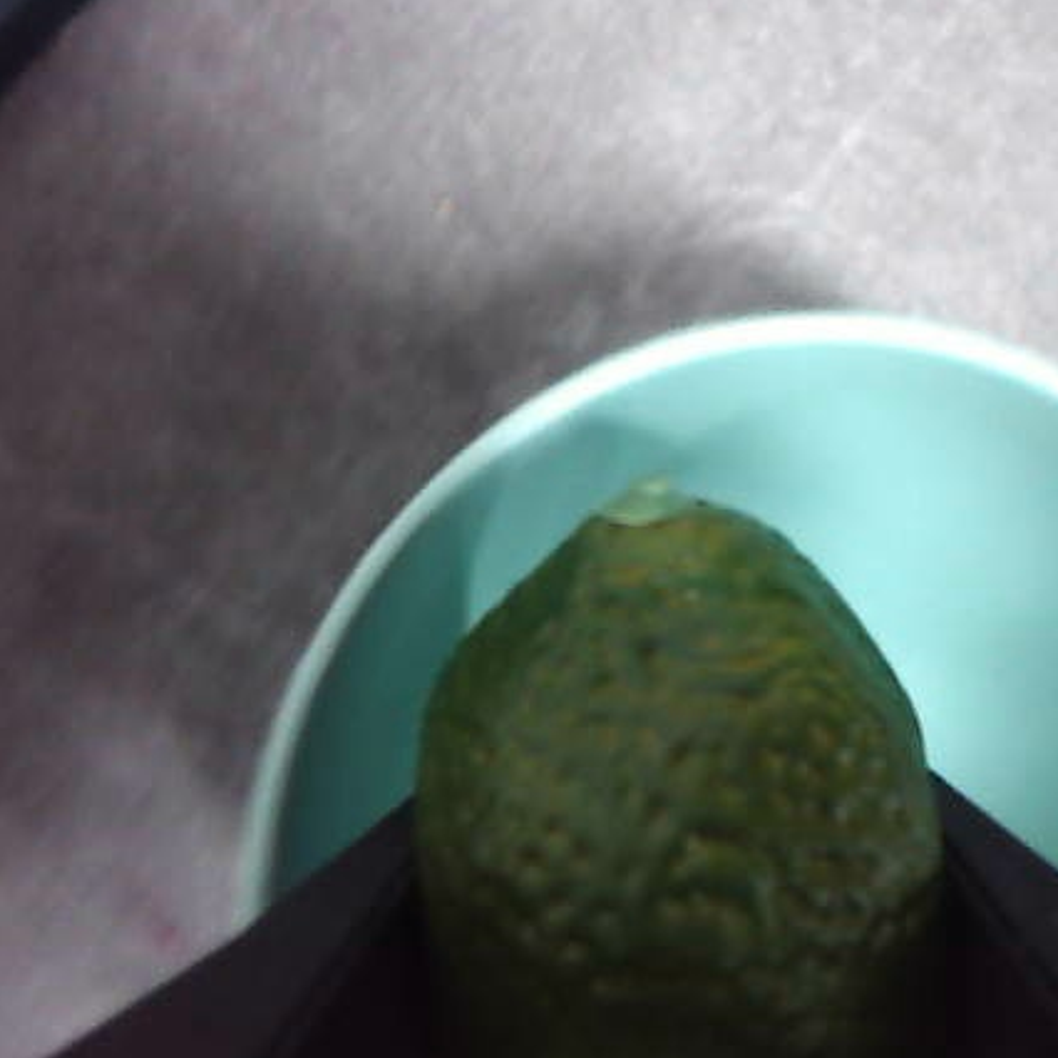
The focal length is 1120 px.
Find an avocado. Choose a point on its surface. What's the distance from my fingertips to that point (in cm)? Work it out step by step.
Where the fingertips would meet: at (695, 801), depth: about 12.3 cm
Avocado: at (676, 820), depth: about 8.7 cm
Forward = object depth - fingertip depth = 8.7 - 12.3 = -3.6 cm
Right of the fingertips: about -0.2 cm
Down from the fingertips: about -0.7 cm
Distance = sqrt(forward^2 + right^2 + down^2) = sqrt((-3.6)^2 + (-0.2)^2 + (-0.7)^2) = 3.7 cm
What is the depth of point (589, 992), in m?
0.09
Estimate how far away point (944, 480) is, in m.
0.15
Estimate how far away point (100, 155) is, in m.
0.16
